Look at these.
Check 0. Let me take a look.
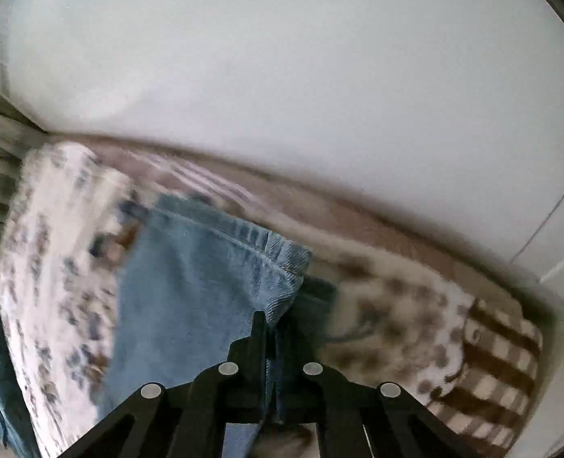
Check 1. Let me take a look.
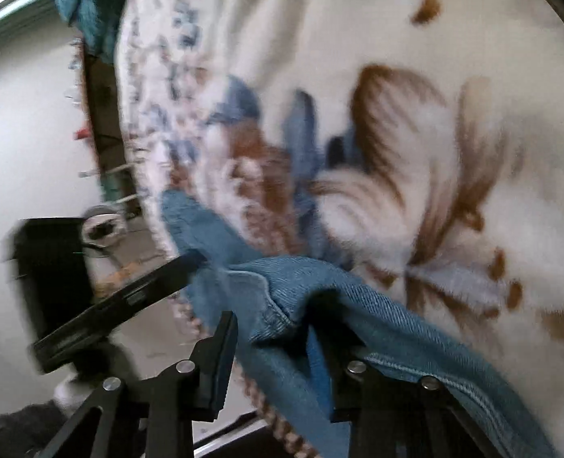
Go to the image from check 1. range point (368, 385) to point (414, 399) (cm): 1.9
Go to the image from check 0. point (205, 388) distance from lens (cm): 6.1
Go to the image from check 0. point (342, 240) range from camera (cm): 18.8
